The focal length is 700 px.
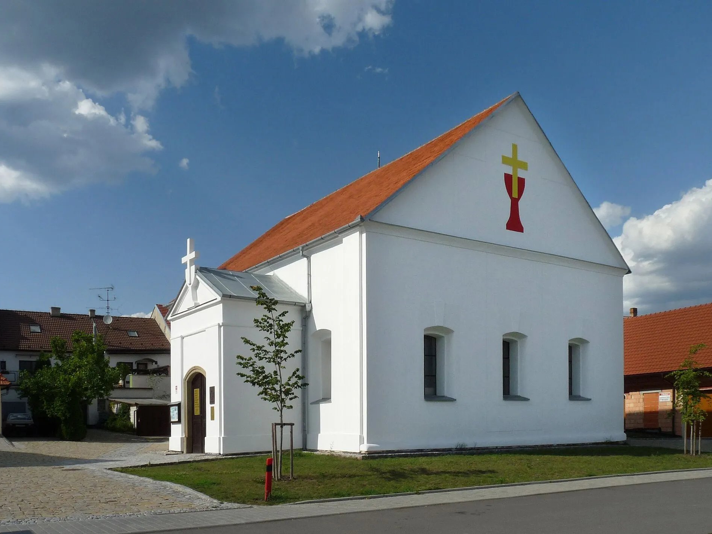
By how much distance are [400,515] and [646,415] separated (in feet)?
75.4

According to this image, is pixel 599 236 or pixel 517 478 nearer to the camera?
pixel 517 478

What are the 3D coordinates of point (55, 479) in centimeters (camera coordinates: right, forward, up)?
(-614, 1441, -434)

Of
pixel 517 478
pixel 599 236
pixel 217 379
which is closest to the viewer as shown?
pixel 517 478

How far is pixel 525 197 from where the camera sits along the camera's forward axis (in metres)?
22.2

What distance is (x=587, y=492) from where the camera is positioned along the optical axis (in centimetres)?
1308

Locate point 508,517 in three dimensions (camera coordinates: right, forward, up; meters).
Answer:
(2.23, 10.29, -3.67)

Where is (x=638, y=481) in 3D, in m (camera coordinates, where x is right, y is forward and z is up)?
(5.99, 14.90, -4.54)

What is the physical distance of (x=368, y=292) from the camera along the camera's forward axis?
18.2 meters

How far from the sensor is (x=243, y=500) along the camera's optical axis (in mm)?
11732

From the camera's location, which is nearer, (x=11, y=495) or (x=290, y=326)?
(x=11, y=495)

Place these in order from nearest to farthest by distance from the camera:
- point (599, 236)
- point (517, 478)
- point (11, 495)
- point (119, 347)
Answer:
point (11, 495)
point (517, 478)
point (599, 236)
point (119, 347)

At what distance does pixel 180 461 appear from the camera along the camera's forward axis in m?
17.6

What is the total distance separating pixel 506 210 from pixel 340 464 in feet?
31.7

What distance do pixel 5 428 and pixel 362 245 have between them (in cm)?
2617

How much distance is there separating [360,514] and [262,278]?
12.3 meters

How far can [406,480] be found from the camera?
14.0m

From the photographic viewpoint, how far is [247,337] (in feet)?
65.0

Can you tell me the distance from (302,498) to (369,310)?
6792mm

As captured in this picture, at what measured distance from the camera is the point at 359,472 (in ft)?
48.5

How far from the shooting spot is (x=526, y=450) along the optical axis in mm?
20626

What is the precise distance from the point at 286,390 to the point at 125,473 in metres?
4.25
